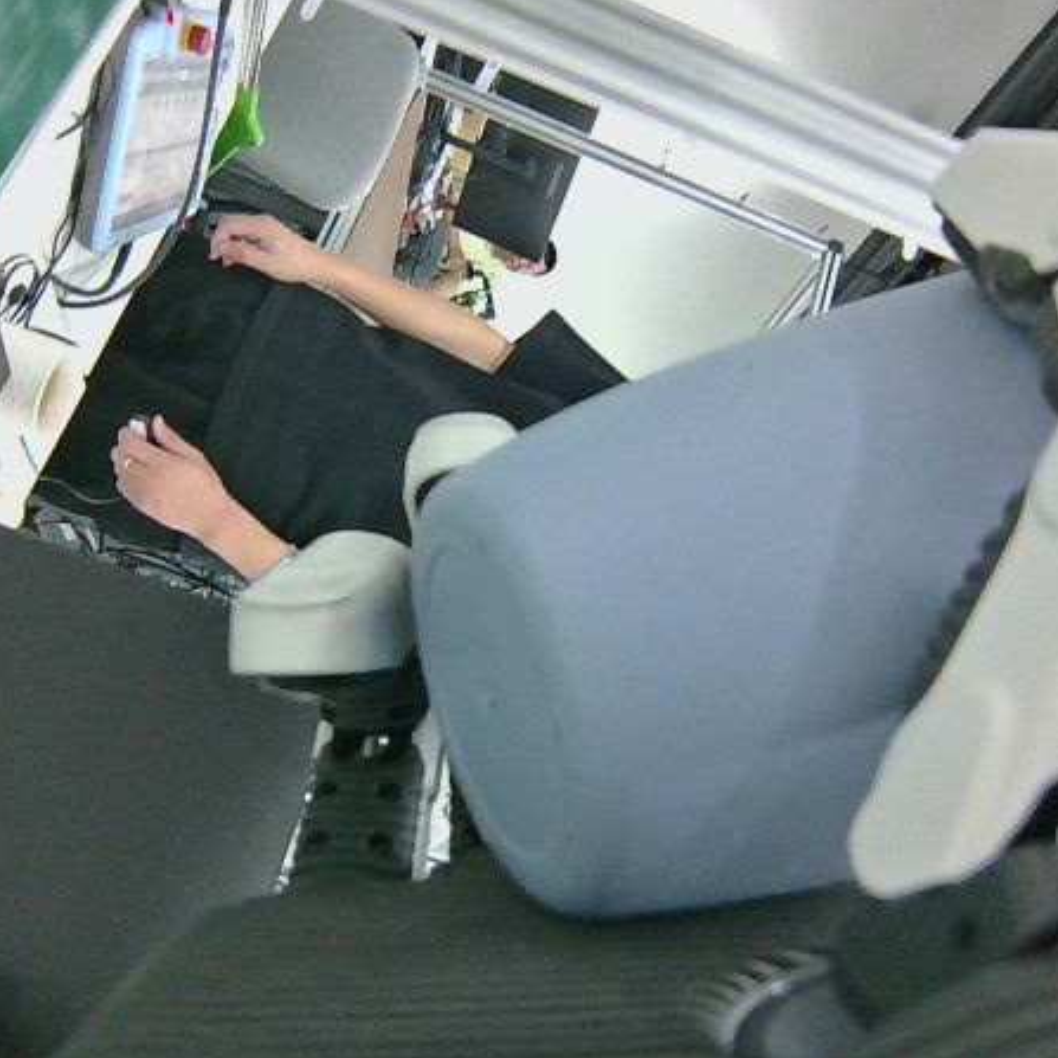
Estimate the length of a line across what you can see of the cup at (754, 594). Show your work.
Real size ≈ 5.1 cm
Endpoints: (676, 369), (847, 860)
Apparent size = sqrt((847 - 676)^2 + (860 - 369)^2) = 520 px
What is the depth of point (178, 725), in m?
0.557
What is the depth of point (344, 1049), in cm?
7.9
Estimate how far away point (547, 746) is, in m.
0.101
